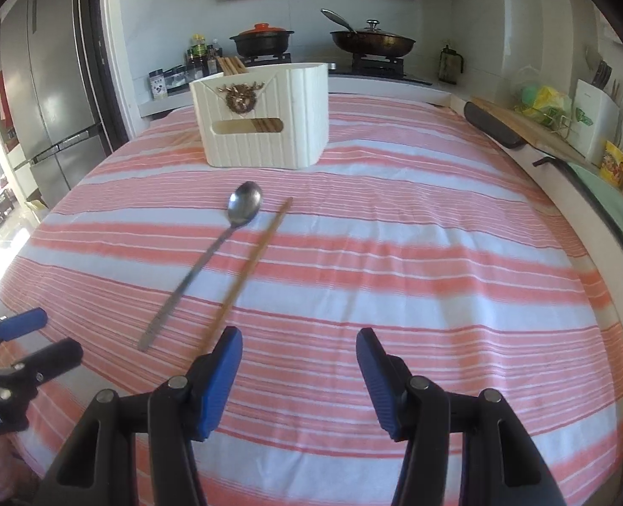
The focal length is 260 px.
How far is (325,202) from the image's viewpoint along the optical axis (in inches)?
10.06

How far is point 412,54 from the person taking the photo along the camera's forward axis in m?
0.908

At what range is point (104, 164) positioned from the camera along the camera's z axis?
40.0 cm

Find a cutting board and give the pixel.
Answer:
(527, 131)

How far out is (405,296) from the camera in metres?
0.175

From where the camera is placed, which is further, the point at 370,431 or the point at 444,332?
the point at 444,332

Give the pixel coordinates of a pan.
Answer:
(370, 40)

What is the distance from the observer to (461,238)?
215 mm

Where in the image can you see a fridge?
[57,96]

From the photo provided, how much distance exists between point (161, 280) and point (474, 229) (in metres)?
0.293

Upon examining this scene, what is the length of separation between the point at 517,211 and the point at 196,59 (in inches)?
51.45

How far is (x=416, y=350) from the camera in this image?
145 mm

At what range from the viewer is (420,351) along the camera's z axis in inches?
5.68

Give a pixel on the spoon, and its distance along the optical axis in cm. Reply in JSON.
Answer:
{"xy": [204, 262], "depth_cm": 20.0}

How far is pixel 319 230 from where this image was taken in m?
0.225

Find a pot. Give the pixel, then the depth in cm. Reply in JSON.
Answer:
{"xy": [262, 40], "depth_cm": 70.2}

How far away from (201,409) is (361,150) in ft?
1.159

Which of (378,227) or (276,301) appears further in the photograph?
(378,227)

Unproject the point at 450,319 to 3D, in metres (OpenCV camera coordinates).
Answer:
(0.097, 0.045, 0.158)

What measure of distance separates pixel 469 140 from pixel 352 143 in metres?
0.272

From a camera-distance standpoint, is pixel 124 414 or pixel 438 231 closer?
pixel 124 414

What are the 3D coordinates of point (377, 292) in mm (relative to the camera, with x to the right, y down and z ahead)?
(47, 28, 178)
